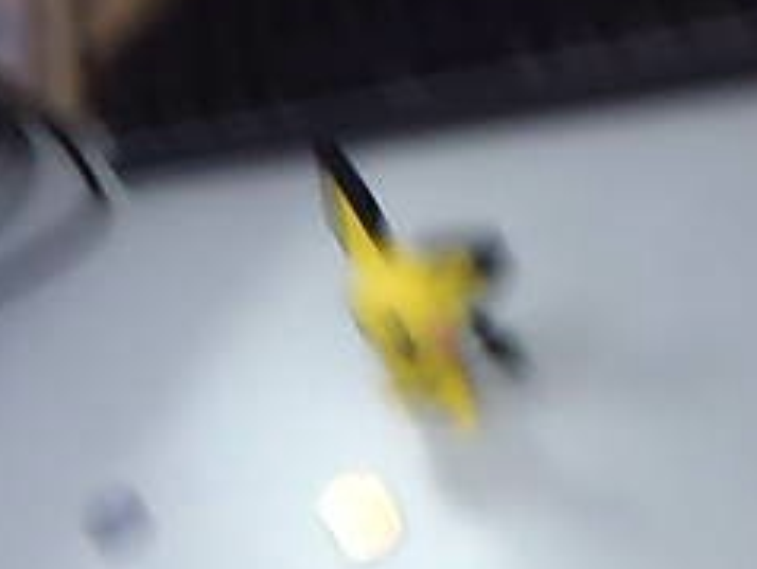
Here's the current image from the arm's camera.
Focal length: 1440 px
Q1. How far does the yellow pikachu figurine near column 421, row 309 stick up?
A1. 5.3 cm

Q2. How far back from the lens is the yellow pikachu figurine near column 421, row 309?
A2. 38.8 cm

